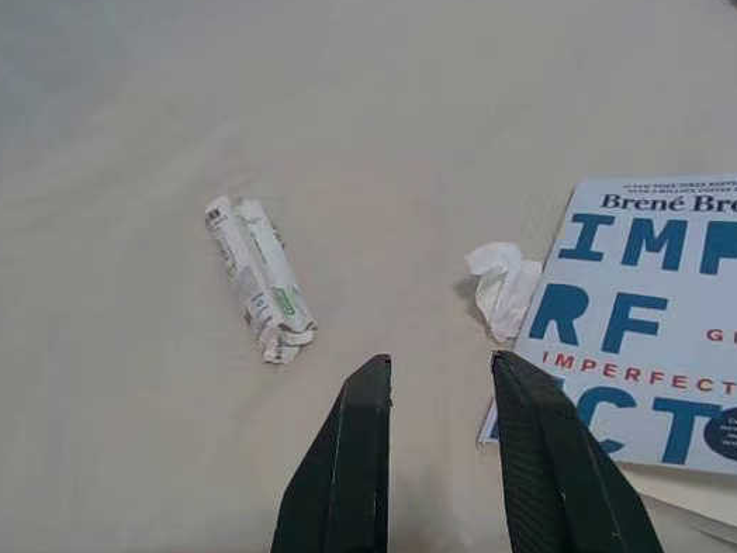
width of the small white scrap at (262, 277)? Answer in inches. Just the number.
1.5
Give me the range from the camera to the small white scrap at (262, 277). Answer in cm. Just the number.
35.2
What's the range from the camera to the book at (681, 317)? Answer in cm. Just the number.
27.2
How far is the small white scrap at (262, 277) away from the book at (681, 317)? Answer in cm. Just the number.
23.5
